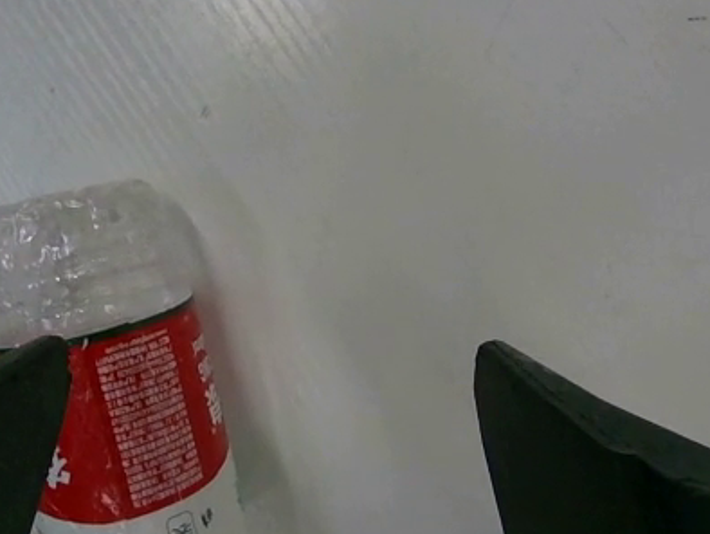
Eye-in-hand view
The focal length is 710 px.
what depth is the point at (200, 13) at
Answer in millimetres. 226 millimetres
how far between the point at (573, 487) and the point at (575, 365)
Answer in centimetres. 16.1 centimetres
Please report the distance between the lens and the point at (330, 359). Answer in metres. 0.248 metres
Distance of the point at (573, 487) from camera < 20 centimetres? Yes
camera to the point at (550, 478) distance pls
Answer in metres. 0.107 metres
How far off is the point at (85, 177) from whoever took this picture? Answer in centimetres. 23.3 centimetres
